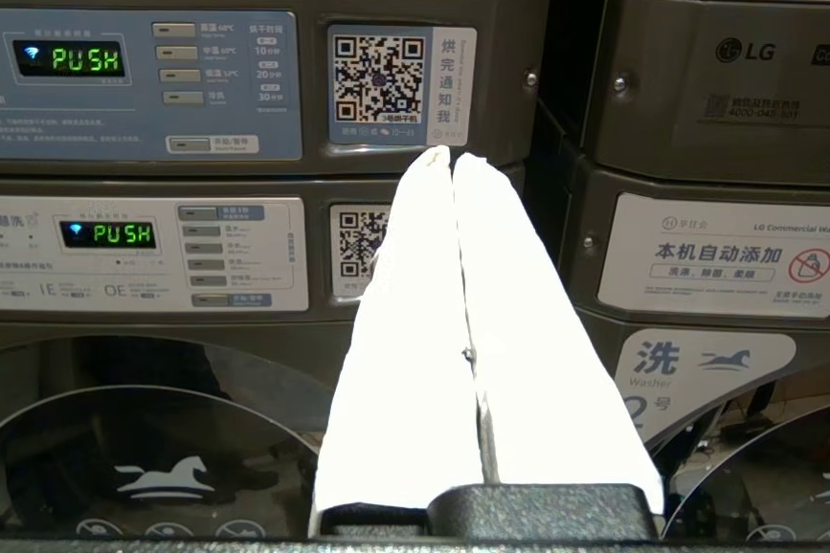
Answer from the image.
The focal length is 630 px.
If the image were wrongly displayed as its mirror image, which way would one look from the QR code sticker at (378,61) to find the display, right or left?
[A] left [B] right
[B]
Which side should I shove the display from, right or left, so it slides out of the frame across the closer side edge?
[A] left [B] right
[B]
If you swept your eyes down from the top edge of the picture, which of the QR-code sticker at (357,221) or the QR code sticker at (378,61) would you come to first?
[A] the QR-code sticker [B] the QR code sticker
[B]
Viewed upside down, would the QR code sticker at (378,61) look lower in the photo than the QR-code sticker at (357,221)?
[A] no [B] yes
[B]
